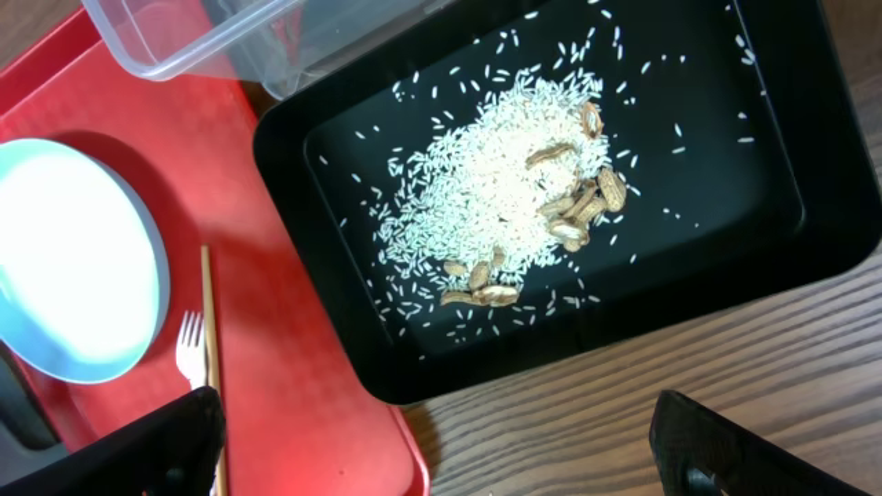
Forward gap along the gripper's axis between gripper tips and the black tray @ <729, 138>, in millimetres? 164
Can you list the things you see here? I can see a tray with white grains and brown pods in it, a clear plastic container, a red tray, a pale round dish, a white fork and a thin wooden stick.
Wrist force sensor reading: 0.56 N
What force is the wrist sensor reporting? 0.56 N
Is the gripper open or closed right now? The gripper is open, with its two dark fingers far apart.
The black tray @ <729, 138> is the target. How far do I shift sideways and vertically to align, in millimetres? 152 right, then 26 up
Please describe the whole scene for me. A black tray sits on a wood-grain surface, holding a pile of white, rice-like grains with some brown pods that look like peanuts on and around it. To the left is a red tray with a pale round dish, a white fork and a thin wooden stick, and a clear plastic container is at the top. Two dark gripper fingers show at the bottom of the view.
